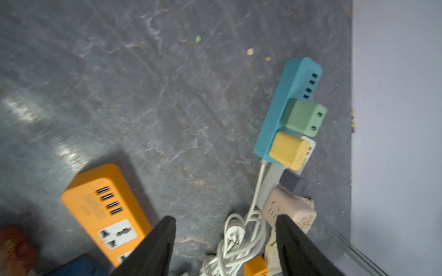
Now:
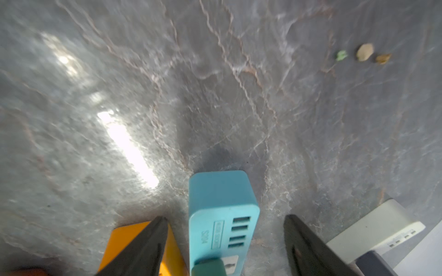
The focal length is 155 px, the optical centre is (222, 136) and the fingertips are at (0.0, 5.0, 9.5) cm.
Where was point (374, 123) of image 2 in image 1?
[234, 70]
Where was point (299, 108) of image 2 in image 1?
[178, 65]
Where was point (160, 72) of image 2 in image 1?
[84, 51]
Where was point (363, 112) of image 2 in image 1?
[222, 63]
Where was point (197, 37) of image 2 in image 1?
[101, 31]
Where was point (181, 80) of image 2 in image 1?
[98, 55]
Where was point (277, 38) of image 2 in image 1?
[146, 27]
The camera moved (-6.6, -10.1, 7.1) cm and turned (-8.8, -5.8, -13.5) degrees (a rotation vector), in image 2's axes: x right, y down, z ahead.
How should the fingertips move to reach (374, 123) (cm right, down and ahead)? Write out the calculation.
Same point in image 1: (234, 70)
Lens distortion: small
Without the rotation = (234, 70) rotated by (8.8, 5.8, 13.5) degrees = (271, 45)
Parallax in x = 271 − 374 = -103 px
Pixels from centre = 271 − 222 = 49 px
Depth = (focal length × move right − pixels from centre × move ahead) / parallax = (155 × (-6.6) − 49 × 7.1) / (-103) = (-1023 − 347.9) / (-103) = -1370.9 / (-103) = 13.3 cm
Right of the camera = (x − centre x) × depth / focal length = (374 − 222) × 13.3 / 155 = 13.0 cm
Down from the camera = (y − centre y) × depth / focal length = (123 − 136) × 13.3 / 155 = -1.1 cm
Offset = (right, down, depth) − fingertips = (13.0, -1.1, 13.3) − (0.0, 5.0, 9.5) = (13.0, -6.1, 3.8) cm
Between the fingers? no
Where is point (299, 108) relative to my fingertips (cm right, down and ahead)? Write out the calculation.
Same point in image 1: (178, 65)
Lens distortion: small
Without the rotation = (178, 65) rotated by (8.8, 5.8, 13.5) degrees = (213, 28)
Parallax in x = 213 − 299 = -86 px
Pixels from centre = 213 − 222 = -9 px
Depth = (focal length × move right − pixels from centre × move ahead) / parallax = (155 × (-6.6) − (-9) × 7.1) / (-86) = (-1023 − (-63.9)) / (-86) = -959.1 / (-86) = 11.2 cm
Right of the camera ≈ 5.5 cm
Down from the camera ≈ -1.8 cm
Offset = (right, down, depth) − fingertips = (5.5, -1.8, 11.2) − (0.0, 5.0, 9.5) = (5.5, -6.8, 1.7) cm
Between the fingers? no
